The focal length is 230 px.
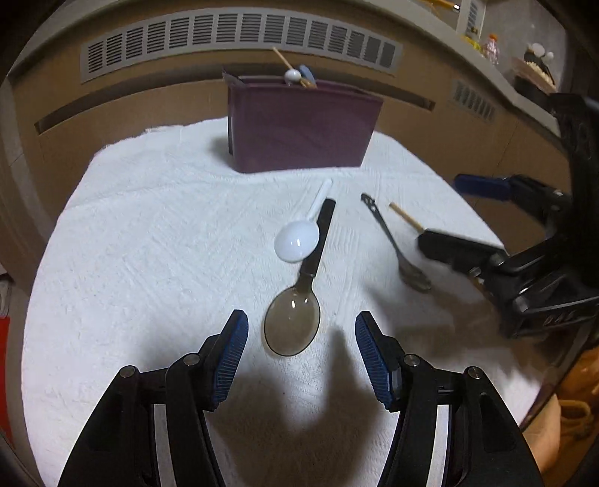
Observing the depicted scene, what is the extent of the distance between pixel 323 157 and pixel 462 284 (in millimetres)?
218

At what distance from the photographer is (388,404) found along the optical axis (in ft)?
0.21

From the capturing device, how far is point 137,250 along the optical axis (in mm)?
158

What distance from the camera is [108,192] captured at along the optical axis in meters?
0.20

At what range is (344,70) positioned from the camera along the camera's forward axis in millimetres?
323

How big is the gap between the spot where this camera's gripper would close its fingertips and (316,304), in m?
0.03

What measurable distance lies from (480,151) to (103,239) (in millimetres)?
991

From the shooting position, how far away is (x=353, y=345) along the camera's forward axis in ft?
0.45

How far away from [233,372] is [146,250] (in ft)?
0.44

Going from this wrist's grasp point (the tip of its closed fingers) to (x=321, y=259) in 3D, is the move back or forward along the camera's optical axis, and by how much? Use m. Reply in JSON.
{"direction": "forward", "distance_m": 0.052}

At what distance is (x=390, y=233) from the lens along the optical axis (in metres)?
0.22

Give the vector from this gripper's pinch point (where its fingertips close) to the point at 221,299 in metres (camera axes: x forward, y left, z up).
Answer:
(0.016, 0.052, 0.004)

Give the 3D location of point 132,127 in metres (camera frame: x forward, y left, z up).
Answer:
(0.277, 0.292, 0.219)

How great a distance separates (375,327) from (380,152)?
13.91 inches

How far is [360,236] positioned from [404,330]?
0.10 metres

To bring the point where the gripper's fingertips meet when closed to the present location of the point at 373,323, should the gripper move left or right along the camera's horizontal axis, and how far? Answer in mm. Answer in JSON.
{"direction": "right", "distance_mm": 35}

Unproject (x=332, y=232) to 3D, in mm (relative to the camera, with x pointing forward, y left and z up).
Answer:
(204, -29, 18)

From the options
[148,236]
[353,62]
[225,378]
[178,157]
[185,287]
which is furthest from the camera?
[353,62]

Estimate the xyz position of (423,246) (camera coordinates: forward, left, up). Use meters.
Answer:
(0.113, -0.067, 0.004)

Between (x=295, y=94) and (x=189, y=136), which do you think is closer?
(x=295, y=94)

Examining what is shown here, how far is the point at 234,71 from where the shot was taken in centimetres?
28.2

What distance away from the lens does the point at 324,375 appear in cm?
12.3

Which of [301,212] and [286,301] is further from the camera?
[301,212]

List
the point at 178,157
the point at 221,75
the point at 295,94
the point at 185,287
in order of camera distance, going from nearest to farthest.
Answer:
1. the point at 185,287
2. the point at 295,94
3. the point at 178,157
4. the point at 221,75

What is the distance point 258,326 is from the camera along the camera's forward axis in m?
0.14

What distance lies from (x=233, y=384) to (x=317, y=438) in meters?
0.06

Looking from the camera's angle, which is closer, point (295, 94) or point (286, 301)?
point (286, 301)
